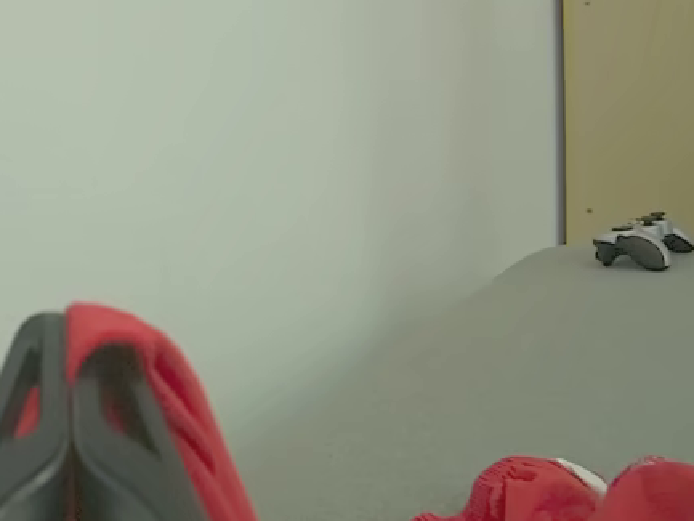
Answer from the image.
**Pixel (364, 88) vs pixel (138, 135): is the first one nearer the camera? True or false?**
false

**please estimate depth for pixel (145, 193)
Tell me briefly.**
About 91.6 cm.

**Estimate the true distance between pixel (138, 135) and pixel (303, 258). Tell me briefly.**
Approximately 37.2 cm.

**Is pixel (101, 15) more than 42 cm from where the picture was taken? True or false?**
true

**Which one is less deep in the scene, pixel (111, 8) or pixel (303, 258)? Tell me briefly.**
Pixel (111, 8) is closer to the camera.

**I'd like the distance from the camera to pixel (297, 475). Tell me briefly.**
That's 78.4 cm.

